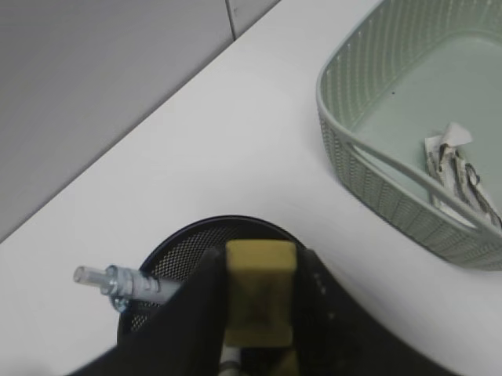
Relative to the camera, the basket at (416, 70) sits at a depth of 29.4 cm.
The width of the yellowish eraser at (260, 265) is 1.8 cm.
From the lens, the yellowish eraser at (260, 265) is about 10.8 cm away.
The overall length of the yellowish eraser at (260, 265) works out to 3.1 cm.
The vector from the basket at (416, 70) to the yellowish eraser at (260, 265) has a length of 24.6 cm.
